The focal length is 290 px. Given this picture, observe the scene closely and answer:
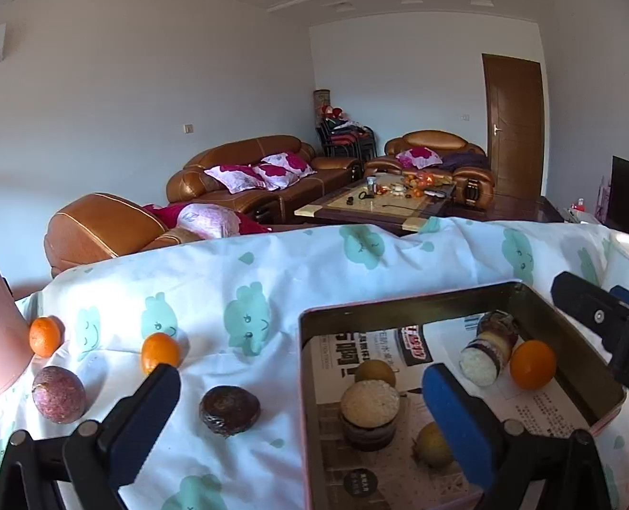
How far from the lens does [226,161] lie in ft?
8.488

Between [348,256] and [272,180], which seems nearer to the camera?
[348,256]

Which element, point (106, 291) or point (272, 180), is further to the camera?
point (272, 180)

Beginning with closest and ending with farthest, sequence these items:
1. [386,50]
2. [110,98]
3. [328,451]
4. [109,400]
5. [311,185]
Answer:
[328,451] → [109,400] → [110,98] → [311,185] → [386,50]

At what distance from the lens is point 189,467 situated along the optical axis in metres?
0.131

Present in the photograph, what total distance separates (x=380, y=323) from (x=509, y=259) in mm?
161

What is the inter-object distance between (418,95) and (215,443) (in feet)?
14.733

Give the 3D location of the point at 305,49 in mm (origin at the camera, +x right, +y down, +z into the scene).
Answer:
(-87, -3301, 3810)

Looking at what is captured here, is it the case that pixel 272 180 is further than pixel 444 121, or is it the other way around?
pixel 444 121

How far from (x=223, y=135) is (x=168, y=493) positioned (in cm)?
323.0

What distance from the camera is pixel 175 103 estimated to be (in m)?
2.264

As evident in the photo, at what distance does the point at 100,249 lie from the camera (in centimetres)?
89.4

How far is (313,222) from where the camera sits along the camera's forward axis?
1657 millimetres

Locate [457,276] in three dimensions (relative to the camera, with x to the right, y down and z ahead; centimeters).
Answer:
(13.1, 1.7, 24.6)

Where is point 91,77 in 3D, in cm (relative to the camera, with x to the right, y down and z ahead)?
(-171.3, -148.1, 147.8)

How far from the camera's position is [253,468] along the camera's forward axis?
0.134m

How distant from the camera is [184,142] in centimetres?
245.7

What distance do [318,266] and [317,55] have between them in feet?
16.115

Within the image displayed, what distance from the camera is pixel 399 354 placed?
0.686 feet

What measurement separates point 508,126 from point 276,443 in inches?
179.15

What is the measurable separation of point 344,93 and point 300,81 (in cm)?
69.3

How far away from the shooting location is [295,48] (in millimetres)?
3601

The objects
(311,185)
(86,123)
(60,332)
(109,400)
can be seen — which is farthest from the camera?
(311,185)
